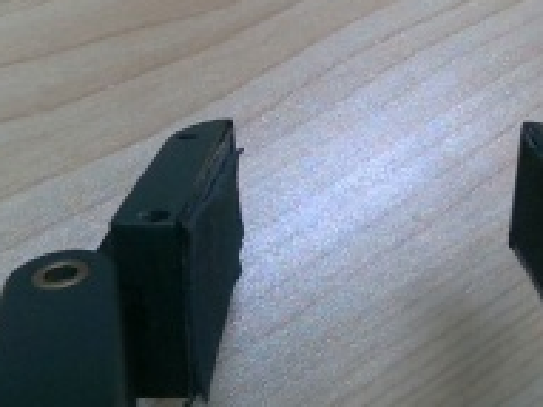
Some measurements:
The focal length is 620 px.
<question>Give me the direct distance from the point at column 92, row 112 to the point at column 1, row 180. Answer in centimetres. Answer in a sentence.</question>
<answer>It's about 2.1 centimetres.</answer>
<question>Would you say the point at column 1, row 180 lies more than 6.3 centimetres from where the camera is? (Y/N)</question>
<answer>Y</answer>
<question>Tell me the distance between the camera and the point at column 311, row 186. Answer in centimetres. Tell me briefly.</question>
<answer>12.3 centimetres, roughly.</answer>
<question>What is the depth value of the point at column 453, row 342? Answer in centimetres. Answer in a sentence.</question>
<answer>The point at column 453, row 342 sits about 11.3 centimetres away.</answer>
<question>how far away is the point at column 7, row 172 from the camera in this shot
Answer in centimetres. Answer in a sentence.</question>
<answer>I'd estimate 11.7 centimetres.</answer>
